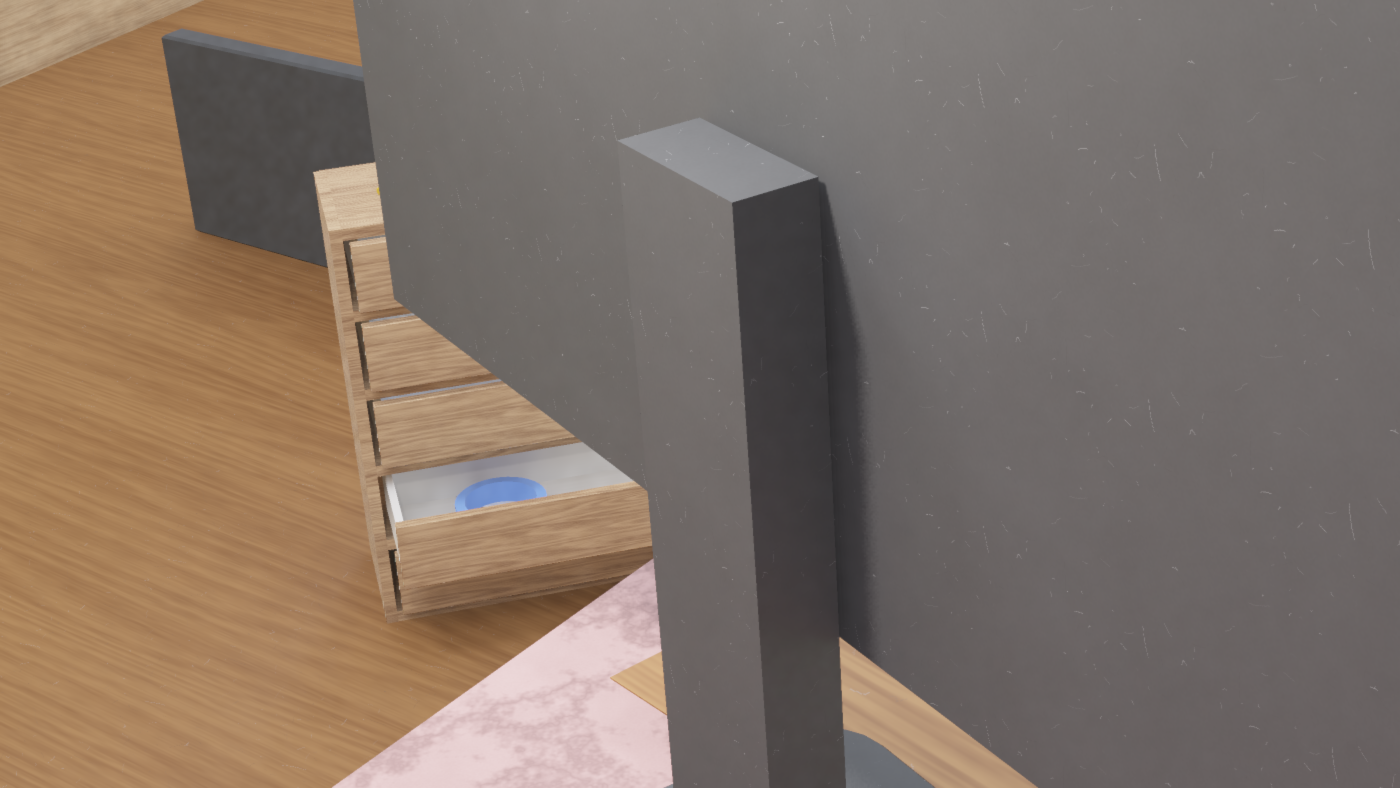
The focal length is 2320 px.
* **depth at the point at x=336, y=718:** 2.324 metres.
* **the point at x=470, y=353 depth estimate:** 0.800 metres.
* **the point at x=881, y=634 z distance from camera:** 0.609 metres.
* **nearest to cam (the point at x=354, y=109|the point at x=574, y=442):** The point at x=574, y=442.
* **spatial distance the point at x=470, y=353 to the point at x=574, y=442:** 1.639 metres.
